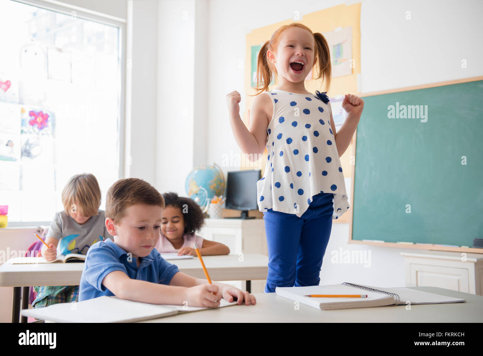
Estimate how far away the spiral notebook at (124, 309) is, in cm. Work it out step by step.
Edges: (21, 310), (206, 309)
Real size parallel to the image plane ≈ 33.3 cm
Apparent size = sqrt((206 - 21)^2 + (310 - 309)^2) = 185 px
Focal length ≈ 420 px
Distance from the camera = focal length * real size / apparent size = 420 * 33.3 / 185 = 75.6 cm
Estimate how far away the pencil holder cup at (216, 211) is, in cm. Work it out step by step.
Edges: (207, 210), (222, 210)
Real size parallel to the image plane ≈ 14.3 cm
Apparent size = 222 - 207 = 15 px
Distance from the camera = focal length * real size / apparent size = 420 * 14.3 / 15 = 400.4 cm
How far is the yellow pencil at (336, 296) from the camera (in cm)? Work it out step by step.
Edges: (305, 296), (367, 296)
Real size parallel to the image plane ≈ 12.9 cm
Apparent size = 367 - 305 = 62 px
Distance from the camera = focal length * real size / apparent size = 420 * 12.9 / 62 = 87.4 cm
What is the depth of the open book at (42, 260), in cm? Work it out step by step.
Edges: (8, 260), (85, 257)
Real size parallel to the image plane ≈ 34.8 cm
Apparent size = sqrt((85 - 8)^2 + (260 - 257)^2) = 77 px
Distance from the camera = focal length * real size / apparent size = 420 * 34.8 / 77 = 189.8 cm
